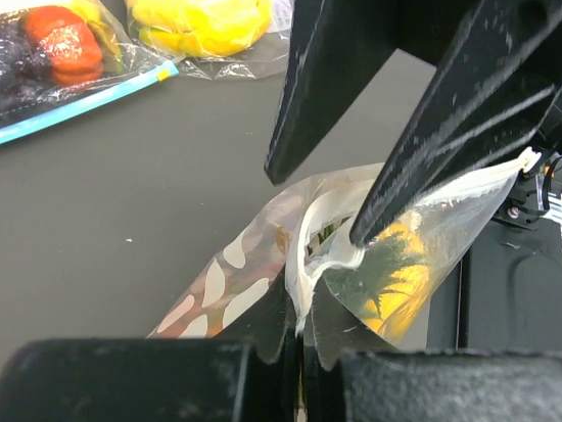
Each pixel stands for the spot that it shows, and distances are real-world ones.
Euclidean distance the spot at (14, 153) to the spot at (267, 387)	18 inches
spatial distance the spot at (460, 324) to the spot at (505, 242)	5 inches
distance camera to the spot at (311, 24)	5 inches
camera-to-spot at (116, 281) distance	14 inches
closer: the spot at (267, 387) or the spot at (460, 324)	the spot at (267, 387)
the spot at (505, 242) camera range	17 inches
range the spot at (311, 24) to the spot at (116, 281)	12 inches
